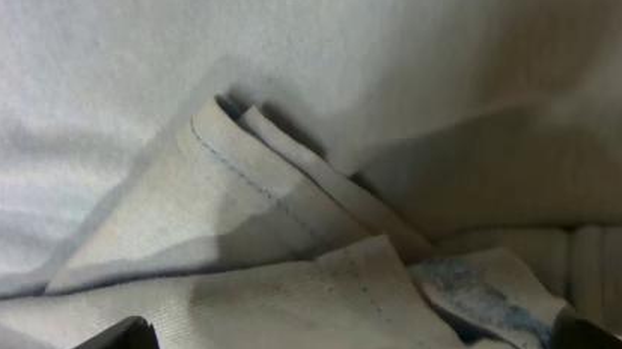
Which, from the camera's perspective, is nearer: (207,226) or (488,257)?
(488,257)

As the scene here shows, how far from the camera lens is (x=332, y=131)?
11.7 centimetres

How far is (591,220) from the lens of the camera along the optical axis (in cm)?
10.5

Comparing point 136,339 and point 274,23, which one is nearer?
point 136,339

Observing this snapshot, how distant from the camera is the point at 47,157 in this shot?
0.149 metres

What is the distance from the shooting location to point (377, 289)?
0.371 feet

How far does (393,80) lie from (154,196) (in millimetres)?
67

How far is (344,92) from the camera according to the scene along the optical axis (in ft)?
0.368

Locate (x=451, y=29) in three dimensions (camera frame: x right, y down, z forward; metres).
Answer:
(0.030, -0.031, 0.100)

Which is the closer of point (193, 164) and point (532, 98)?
point (532, 98)

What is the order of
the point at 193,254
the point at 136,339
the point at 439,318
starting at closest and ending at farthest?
the point at 136,339 → the point at 439,318 → the point at 193,254

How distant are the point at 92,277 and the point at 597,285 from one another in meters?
0.134

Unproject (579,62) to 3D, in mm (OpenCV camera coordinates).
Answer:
(55, -23, 95)

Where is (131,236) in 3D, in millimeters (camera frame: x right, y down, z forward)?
(-47, 17, 135)

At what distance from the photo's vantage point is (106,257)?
5.59 inches

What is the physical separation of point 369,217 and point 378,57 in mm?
38

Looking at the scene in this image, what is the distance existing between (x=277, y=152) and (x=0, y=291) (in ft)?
0.395

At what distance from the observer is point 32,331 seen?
0.525 feet

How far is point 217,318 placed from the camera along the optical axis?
0.414 feet

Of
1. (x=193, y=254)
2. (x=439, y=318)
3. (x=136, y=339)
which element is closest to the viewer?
(x=136, y=339)

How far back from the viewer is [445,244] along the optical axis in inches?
4.63

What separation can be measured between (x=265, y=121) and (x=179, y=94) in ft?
0.091

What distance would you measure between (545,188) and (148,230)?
0.100 metres
